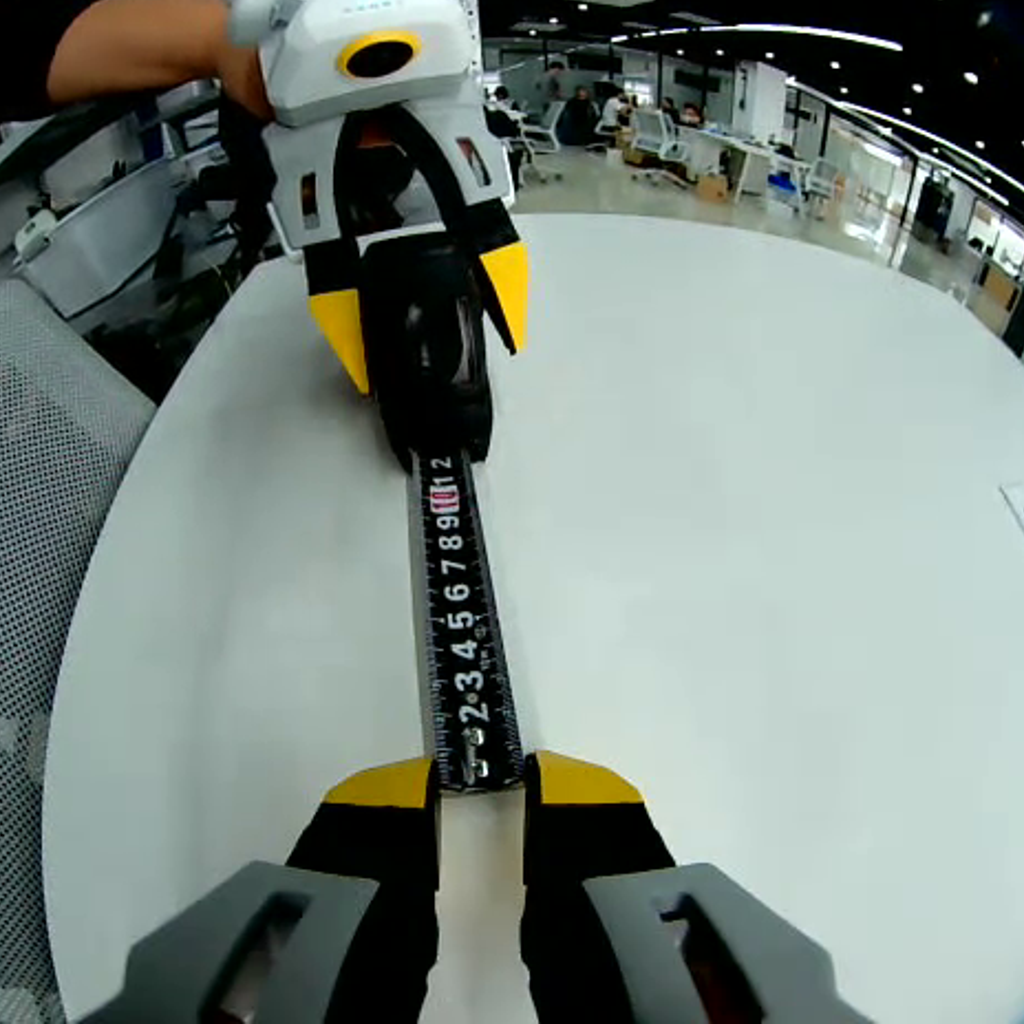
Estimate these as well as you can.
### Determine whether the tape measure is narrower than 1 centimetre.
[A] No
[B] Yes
A

